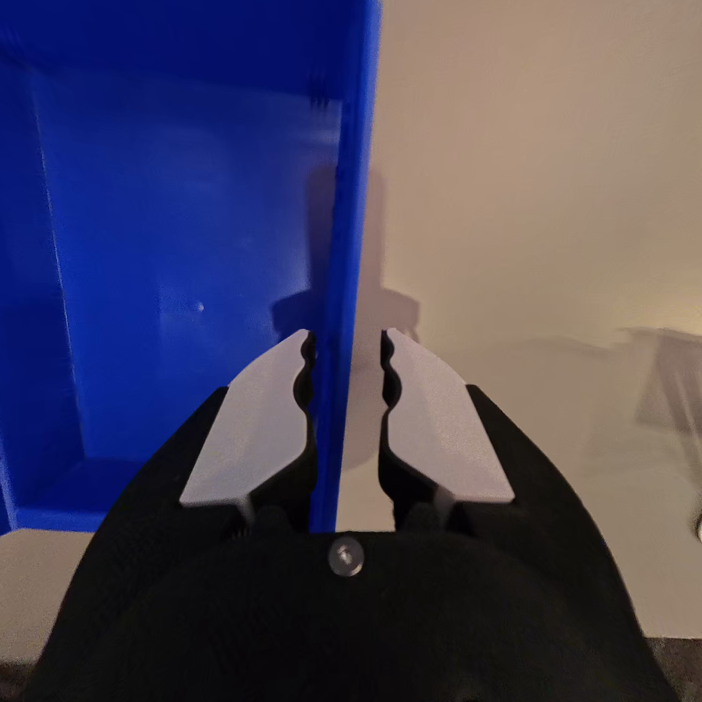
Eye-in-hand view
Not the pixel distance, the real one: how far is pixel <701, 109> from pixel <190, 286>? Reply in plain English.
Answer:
About 35.2 cm apart.
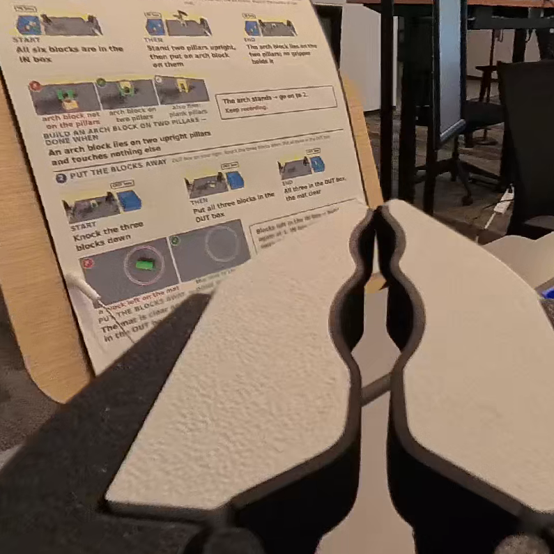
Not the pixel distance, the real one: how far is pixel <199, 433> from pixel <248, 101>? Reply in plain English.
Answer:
About 44.7 cm apart.
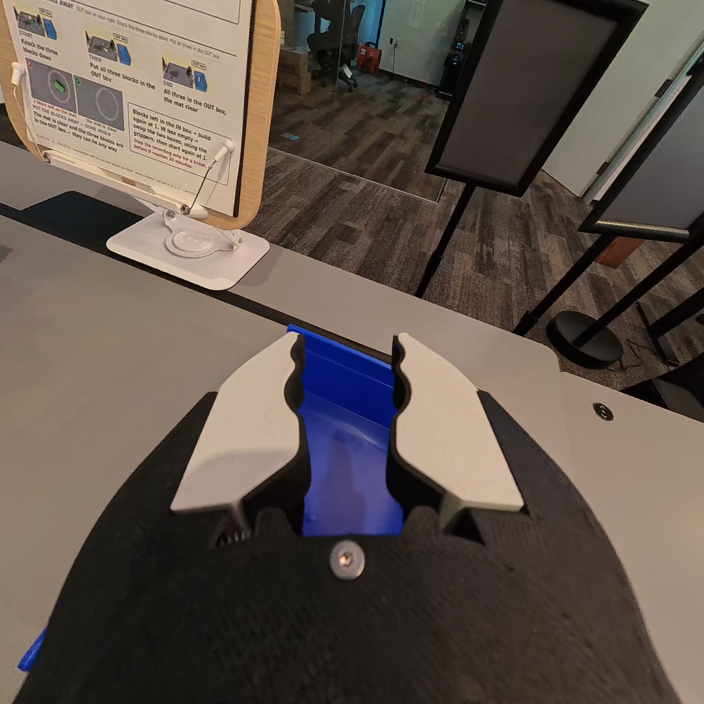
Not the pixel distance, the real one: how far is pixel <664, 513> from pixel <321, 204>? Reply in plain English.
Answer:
About 228.9 cm apart.
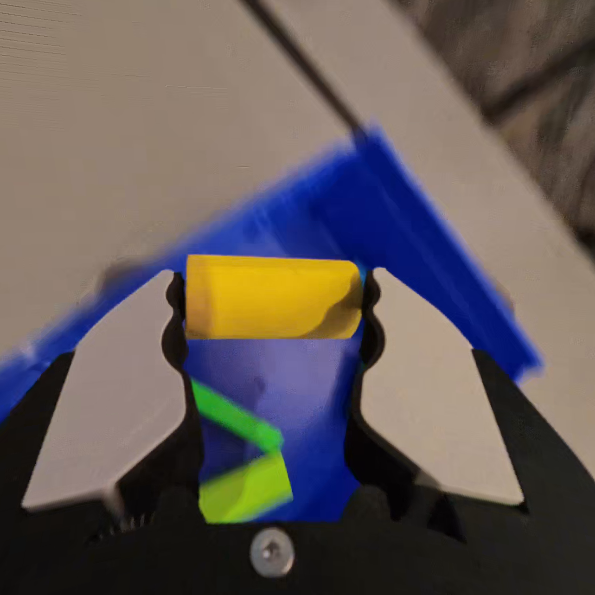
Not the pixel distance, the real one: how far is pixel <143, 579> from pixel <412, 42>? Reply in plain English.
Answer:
About 53.5 cm apart.
